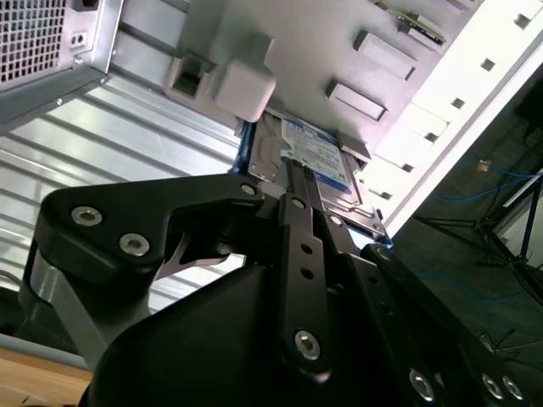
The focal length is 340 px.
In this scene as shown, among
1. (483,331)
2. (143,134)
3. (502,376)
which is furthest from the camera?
(483,331)

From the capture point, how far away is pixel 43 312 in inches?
3.19

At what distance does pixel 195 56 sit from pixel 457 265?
1.519m

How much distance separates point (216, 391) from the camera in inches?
2.22

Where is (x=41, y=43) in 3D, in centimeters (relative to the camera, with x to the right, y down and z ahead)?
(-15.5, -10.7, 22.4)

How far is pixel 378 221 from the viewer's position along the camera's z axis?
233mm

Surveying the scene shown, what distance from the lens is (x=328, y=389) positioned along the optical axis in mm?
63

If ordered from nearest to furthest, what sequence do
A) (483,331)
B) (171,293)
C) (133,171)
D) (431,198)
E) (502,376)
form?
1. (502,376)
2. (133,171)
3. (171,293)
4. (431,198)
5. (483,331)

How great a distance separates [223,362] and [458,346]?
63mm

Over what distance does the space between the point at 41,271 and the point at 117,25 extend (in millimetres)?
285

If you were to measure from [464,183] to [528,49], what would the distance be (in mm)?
1094

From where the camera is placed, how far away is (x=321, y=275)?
0.087m

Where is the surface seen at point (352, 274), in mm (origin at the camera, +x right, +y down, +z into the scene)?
(23, 20, 94)

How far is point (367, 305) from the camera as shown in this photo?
0.082m

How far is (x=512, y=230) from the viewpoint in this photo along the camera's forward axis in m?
1.215

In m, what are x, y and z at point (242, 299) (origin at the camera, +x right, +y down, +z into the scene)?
(-0.007, 0.023, 0.077)

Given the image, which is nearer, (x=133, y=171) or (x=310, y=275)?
(x=310, y=275)

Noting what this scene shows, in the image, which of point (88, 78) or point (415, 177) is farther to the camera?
point (415, 177)

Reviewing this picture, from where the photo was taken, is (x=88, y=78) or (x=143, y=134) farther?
(x=143, y=134)

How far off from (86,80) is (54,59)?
0.123 ft

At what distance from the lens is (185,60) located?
0.936ft

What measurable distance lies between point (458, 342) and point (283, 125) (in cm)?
22.8

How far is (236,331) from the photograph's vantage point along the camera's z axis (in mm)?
69
